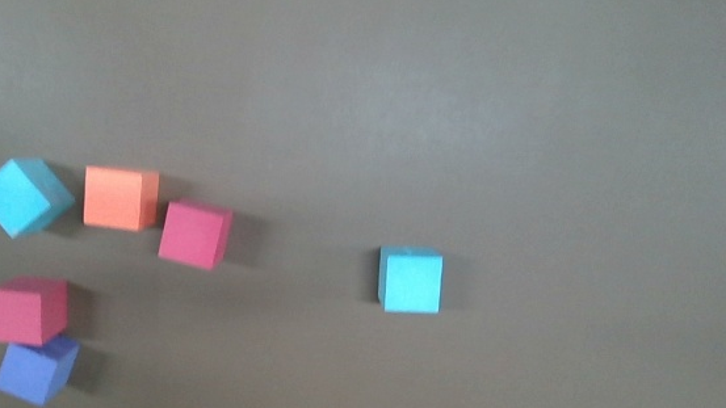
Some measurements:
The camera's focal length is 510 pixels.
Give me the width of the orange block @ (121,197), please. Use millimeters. 72 millimeters
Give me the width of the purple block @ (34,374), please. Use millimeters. 73 millimeters
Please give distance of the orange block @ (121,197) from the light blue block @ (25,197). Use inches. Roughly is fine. 4 inches
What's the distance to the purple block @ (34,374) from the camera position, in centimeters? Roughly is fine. 57 centimeters
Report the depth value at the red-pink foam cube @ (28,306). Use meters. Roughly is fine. 0.55 meters
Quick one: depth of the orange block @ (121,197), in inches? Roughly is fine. 21 inches
